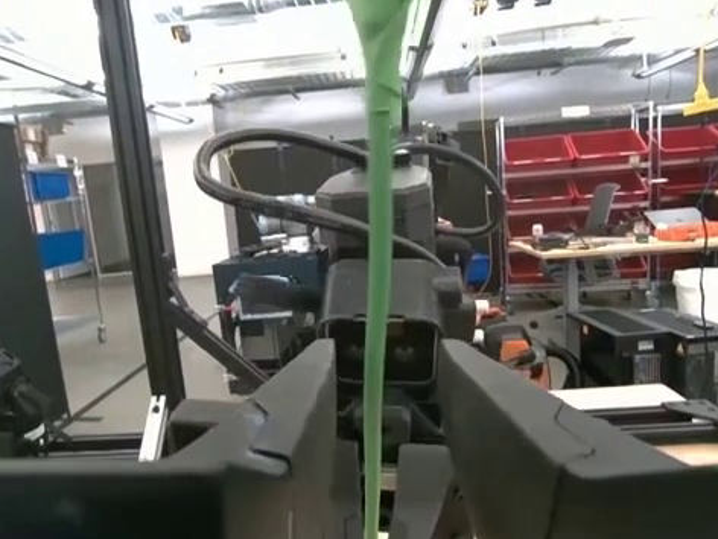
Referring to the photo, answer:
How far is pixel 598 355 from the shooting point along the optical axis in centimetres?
219.4

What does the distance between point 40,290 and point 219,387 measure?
1165mm

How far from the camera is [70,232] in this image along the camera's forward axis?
12.029ft

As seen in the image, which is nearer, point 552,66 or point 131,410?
point 131,410

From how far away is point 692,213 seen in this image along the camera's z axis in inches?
121.02

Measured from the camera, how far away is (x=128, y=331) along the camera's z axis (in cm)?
428.2

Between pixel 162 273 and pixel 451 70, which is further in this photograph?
pixel 451 70

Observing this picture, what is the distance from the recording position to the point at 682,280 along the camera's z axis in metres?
2.525

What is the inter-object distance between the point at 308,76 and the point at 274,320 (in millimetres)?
2865

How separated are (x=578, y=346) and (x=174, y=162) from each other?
4.127 m

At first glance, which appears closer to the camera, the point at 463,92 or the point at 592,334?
the point at 592,334

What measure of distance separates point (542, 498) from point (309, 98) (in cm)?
507.7

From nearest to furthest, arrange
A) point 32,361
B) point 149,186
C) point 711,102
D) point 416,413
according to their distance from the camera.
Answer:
point 416,413
point 149,186
point 711,102
point 32,361

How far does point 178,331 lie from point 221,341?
0.064 meters

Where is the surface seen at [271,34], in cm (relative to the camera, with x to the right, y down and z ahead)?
(-77.6, -206.9, 430.5)

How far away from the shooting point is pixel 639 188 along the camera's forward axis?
3.882 metres

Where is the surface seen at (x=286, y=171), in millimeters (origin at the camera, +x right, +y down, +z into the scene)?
(-633, -850, 4261)

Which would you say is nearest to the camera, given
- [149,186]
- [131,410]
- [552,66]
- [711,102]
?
[149,186]

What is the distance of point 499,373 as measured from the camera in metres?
0.087

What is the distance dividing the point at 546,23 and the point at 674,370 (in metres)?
3.341

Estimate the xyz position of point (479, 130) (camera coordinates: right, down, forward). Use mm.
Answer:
(1054, -1220, 4355)

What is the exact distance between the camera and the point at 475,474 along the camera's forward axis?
0.276 feet

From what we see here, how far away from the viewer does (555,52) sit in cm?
438.7
